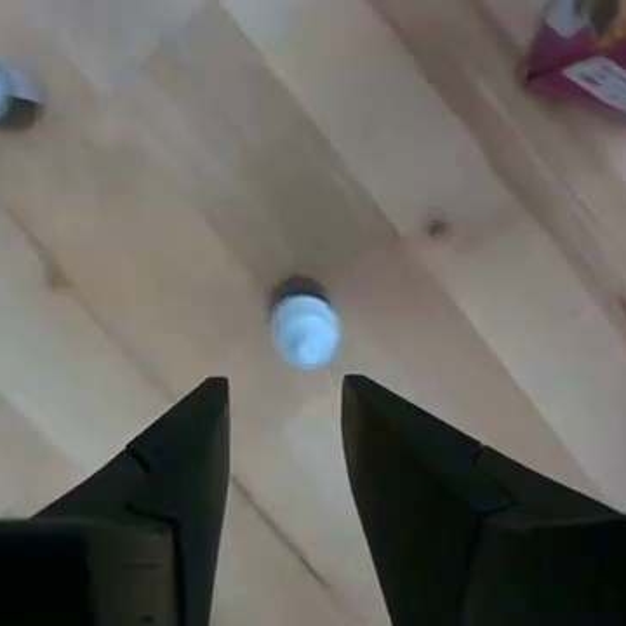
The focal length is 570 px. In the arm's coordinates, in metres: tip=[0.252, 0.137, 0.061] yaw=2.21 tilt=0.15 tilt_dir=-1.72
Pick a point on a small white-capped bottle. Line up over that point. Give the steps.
Small white-capped bottle: pixel (303, 327)
Spot straight below the gripper: (299, 354)
Gap right in the picture: about 0.001 m
Gap up in the picture: about 0.007 m
Picture right, in the arm's axes = (cos(yaw), sin(yaw)) = (cos(2.21), sin(2.21)) = (-0.597, 0.803)
Picture up, in the arm's axes = (-sin(yaw), cos(yaw)) = (-0.803, -0.597)
Move = gap right * picture right + gap up * picture up = 0.001 * (-0.597, 0.803) + 0.007 * (-0.803, -0.597) = (-0.006, -0.003) m
Target = tip + move = (0.252, 0.137) + (-0.006, -0.003) = (0.246, 0.134) m
Distance to move = sqrt((-0.006)^2 + (-0.003)^2) = 0.007 m
Lined up before the move (within 0.02 m)? 0.007 < 0.02, so yes
